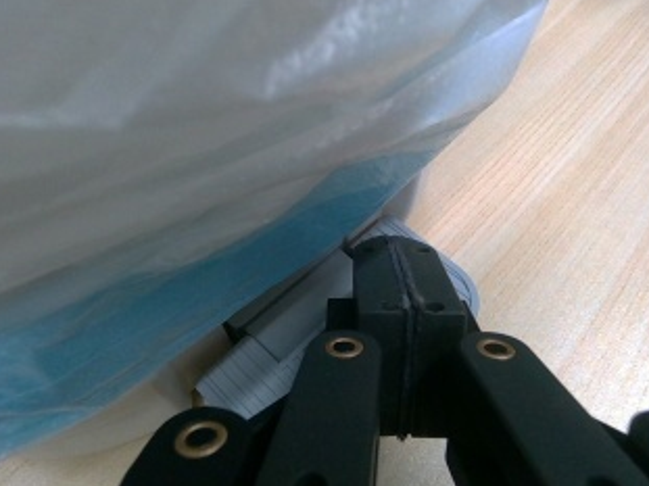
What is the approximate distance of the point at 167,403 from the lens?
9.2 cm

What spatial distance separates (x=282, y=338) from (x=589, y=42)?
21.0 cm

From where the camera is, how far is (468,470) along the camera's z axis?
65 millimetres

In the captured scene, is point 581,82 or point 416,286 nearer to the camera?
point 416,286

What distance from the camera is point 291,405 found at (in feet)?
0.185

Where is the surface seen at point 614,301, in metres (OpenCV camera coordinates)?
(0.082, 0.017, 0.123)

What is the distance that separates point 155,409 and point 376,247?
0.060 meters

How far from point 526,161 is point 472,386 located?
0.122 m

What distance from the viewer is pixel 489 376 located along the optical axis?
2.38 inches

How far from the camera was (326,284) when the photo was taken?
10.0cm

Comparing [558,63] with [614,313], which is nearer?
[614,313]

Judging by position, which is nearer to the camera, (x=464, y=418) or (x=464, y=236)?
(x=464, y=418)

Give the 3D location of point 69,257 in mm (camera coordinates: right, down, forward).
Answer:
(-24, 1, 44)

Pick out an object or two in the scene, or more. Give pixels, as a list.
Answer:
- overhanging bag [167, 151]

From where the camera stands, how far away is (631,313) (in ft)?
0.395

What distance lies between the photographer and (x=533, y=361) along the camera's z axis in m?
0.063

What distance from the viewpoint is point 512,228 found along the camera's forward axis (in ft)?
0.464

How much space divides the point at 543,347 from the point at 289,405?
8.7 cm
